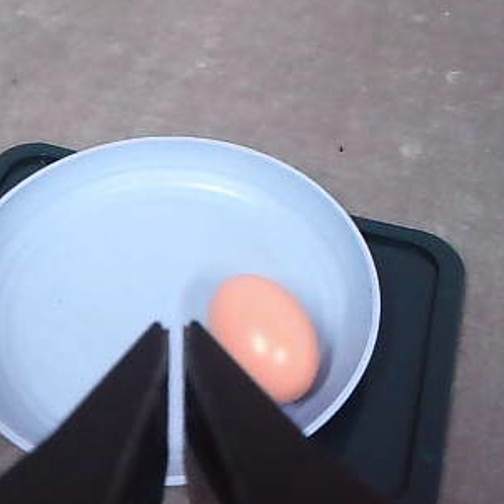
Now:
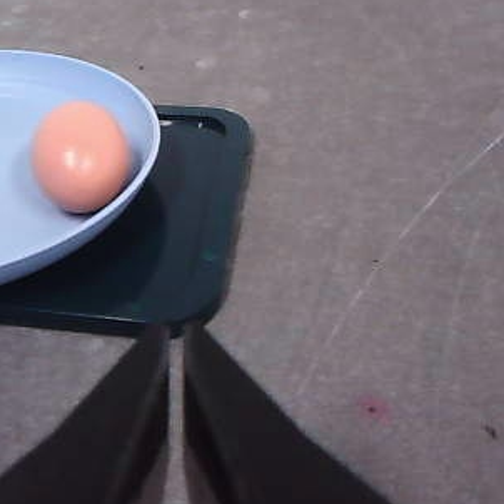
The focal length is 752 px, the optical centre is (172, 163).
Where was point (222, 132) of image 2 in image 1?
[434, 268]
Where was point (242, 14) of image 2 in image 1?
[451, 76]
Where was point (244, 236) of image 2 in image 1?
[457, 418]
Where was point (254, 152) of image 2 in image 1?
[466, 296]
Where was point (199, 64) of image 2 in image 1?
[404, 151]
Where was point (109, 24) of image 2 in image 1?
[305, 77]
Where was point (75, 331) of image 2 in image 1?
out of view
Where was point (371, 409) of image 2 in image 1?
out of view
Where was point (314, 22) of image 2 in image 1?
out of view
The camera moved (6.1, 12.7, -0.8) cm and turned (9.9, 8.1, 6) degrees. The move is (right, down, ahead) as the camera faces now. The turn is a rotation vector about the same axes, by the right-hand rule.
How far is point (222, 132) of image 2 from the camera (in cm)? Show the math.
Match in image 1: (434, 268)
Lens distortion: small
With the camera's turn undone = (434, 268) rotated by (-9.9, -8.1, -6) degrees = (343, 375)
Disparity in y = 375 − 132 = 243 px
Pixels from centre = 375 − 163 = 212 px
Depth = (focal length × move down − pixels from centre × move ahead) / disparity = (752 × 12.7 − 212 × (-0.8)) / 243 = (9550.4 − (-169.6)) / 243 = 9720 / 243 = 40.0 cm
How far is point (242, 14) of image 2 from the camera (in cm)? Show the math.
Match in image 1: (451, 76)
Lens distortion: small
With the camera's turn undone = (451, 76) rotated by (-9.9, -8.1, -6) degrees = (330, 185)
Disparity in y = 185 − 14 = 171 px
Pixels from centre = 185 − 163 = 22 px
Depth = (focal length × move down − pixels from centre × move ahead) / disparity = (752 × 12.7 − 22 × (-0.8)) / 171 = (9550.4 − (-17.6)) / 171 = 9568 / 171 = 56.0 cm
